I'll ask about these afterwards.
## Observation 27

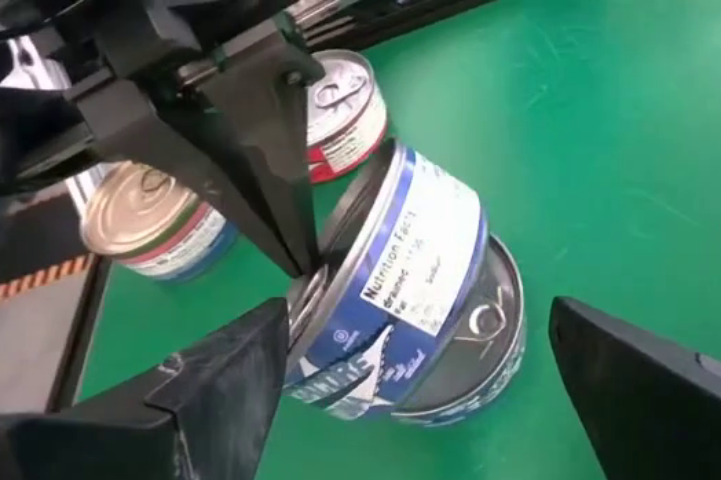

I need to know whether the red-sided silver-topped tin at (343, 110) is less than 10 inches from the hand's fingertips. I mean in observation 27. yep
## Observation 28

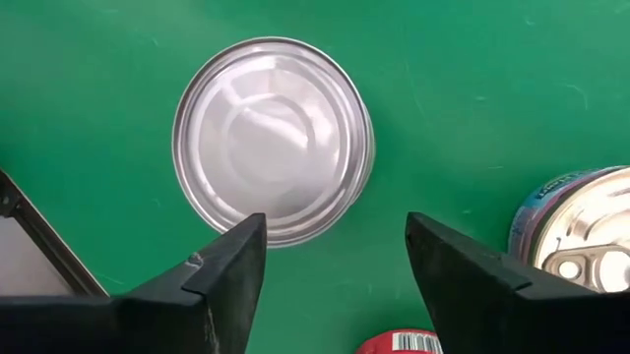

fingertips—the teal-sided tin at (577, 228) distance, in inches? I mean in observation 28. 3.6 inches
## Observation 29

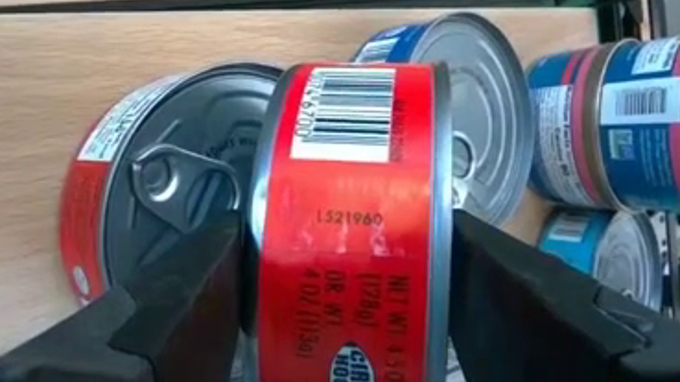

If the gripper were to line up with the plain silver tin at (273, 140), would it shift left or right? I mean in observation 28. left
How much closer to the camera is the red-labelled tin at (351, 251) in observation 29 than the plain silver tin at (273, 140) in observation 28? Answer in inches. 1.4 inches
